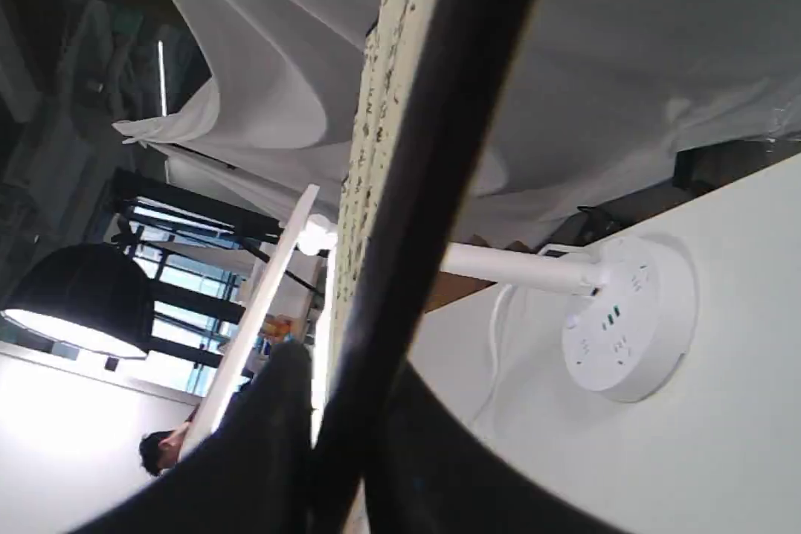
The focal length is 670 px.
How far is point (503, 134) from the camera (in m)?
2.09
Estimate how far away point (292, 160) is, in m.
2.57
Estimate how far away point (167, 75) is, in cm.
605.9
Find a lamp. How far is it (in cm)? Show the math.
Position in the image: (79, 302)
Edge pixels: (70, 344), (101, 244)
Size in pixels = sqrt((101 - 70)^2 + (344 - 244)^2) = 105 px
True size ≈ 53.7 cm
Depth = focal length * true size / size in pixels = 670 * 53.7 / 105 = 342.7 cm
